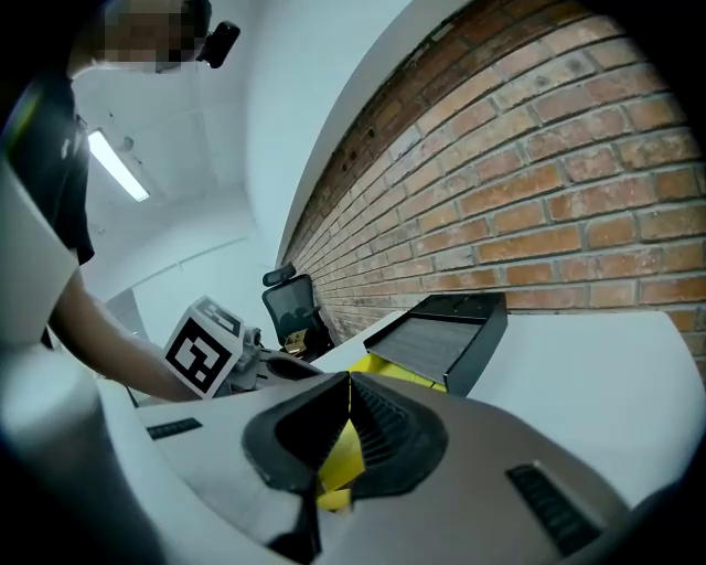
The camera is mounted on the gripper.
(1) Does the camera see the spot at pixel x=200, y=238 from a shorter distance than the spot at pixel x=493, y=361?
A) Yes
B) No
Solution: B) No
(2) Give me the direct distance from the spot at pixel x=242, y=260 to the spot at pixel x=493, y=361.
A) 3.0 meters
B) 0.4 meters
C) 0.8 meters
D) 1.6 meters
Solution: A) 3.0 meters
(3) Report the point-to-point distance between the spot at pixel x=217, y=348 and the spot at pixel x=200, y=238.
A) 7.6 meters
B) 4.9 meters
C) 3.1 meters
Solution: C) 3.1 meters
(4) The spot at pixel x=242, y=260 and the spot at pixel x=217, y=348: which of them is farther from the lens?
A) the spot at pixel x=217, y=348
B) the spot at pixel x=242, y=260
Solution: B) the spot at pixel x=242, y=260
